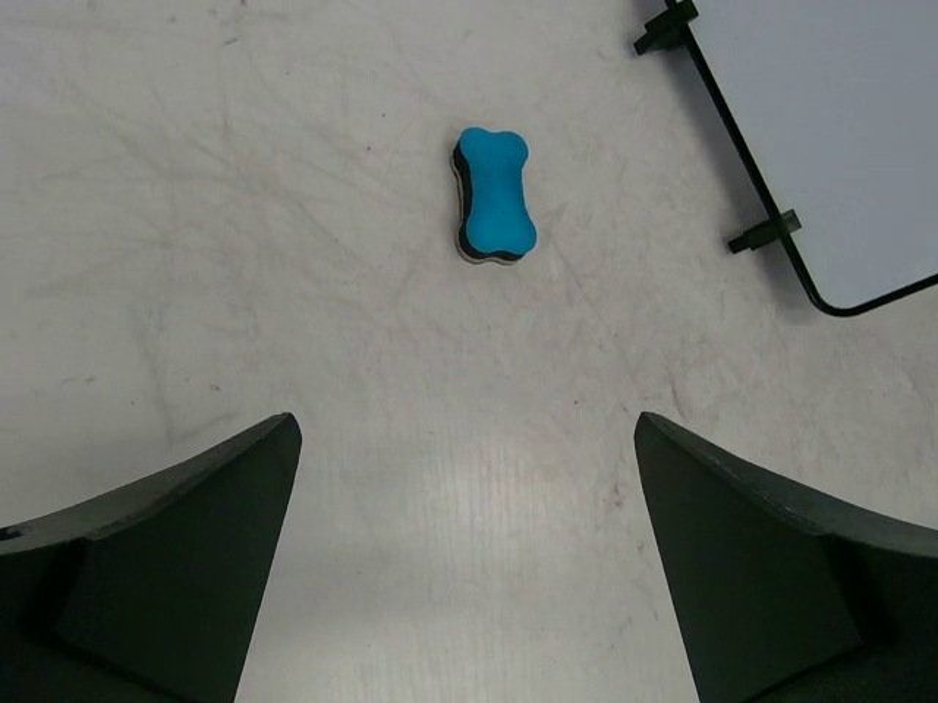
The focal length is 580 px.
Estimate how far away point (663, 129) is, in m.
0.367
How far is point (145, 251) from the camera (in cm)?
25.9
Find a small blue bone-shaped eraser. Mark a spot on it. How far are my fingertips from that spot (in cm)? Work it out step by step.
Where the fingertips would meet: at (465, 427), depth ≈ 14.9 cm
Small blue bone-shaped eraser: at (496, 230), depth ≈ 29.5 cm
Ahead = object depth − fingertip depth = 29.5 − 14.9 = 14.6 cm
Right of the fingertips ≈ 1.4 cm
Down from the fingertips ≈ -8.4 cm
Total distance = √(ahead² + right² + down²) = √(14.6² + 1.4² + (-8.4)²) = 16.9 cm
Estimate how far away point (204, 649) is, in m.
0.099
